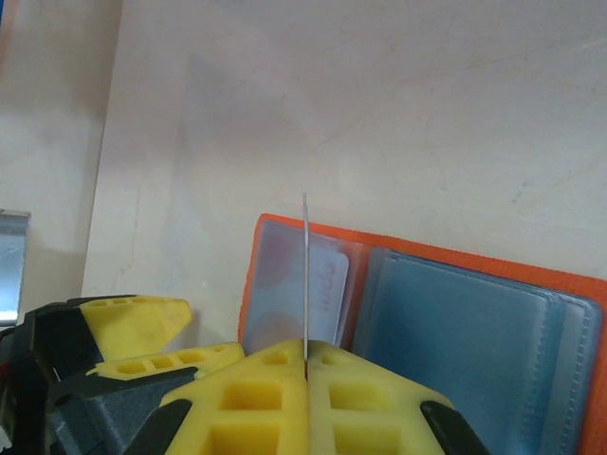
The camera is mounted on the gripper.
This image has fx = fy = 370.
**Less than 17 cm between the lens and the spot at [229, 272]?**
No.

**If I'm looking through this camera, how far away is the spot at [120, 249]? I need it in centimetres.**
40.5 cm.

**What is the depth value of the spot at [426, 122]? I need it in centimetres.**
13.5 cm.

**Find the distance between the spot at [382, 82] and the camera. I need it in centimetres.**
15.3 cm.

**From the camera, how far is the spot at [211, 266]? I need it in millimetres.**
244 mm.

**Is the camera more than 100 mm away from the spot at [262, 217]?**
Yes.

